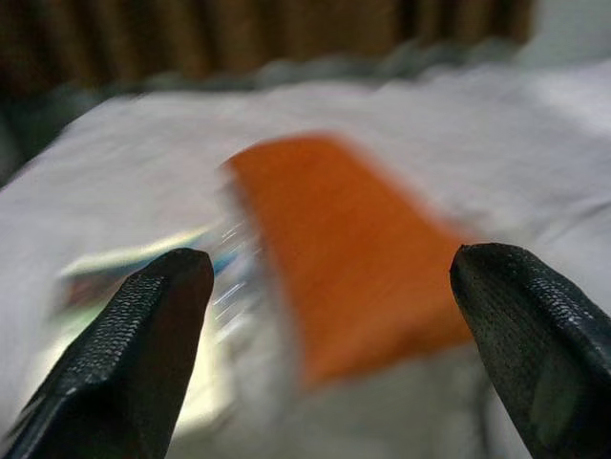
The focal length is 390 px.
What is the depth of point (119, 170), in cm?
82.9
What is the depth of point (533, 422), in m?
0.072
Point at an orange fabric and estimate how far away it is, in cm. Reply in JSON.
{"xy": [361, 262], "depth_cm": 38.1}
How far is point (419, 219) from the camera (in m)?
0.434
